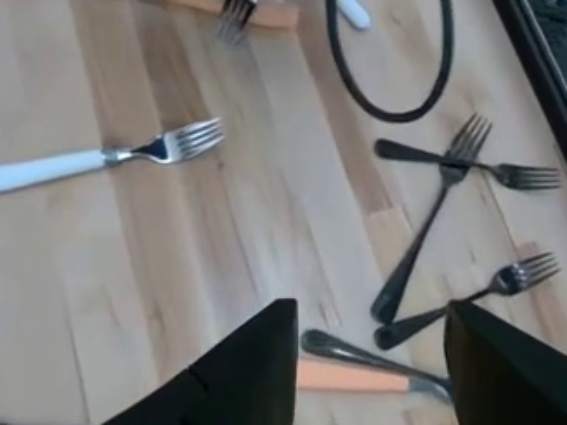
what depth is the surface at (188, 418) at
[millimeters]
62 millimeters

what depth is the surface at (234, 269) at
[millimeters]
397 millimeters

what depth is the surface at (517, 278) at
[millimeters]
450 millimeters

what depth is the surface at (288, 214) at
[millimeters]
423 millimeters

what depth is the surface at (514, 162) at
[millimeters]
497 millimeters

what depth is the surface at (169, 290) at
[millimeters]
380 millimeters

